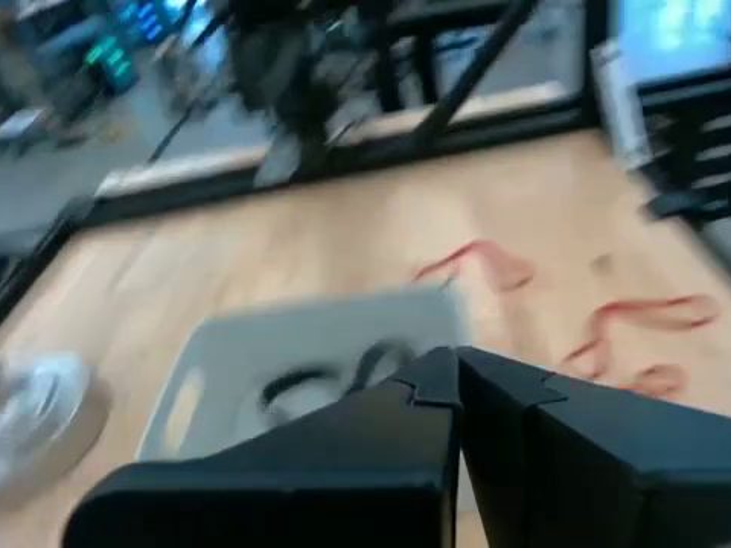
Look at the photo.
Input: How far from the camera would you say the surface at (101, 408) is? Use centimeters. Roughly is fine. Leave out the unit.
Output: 43
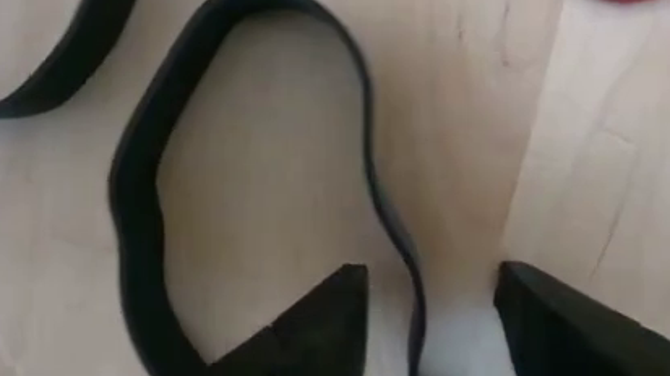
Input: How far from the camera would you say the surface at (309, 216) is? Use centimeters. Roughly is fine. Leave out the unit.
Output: 9
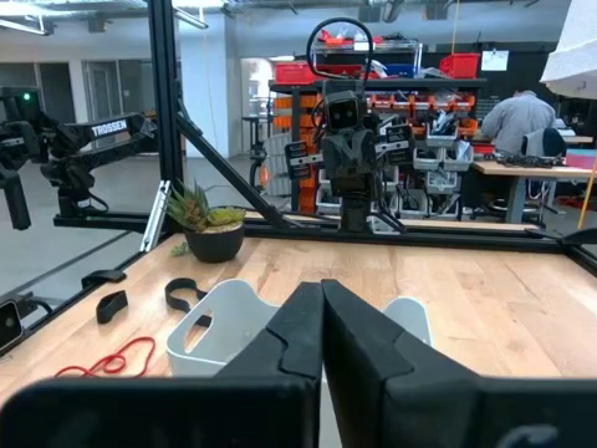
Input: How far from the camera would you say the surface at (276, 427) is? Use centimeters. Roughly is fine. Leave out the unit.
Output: 3
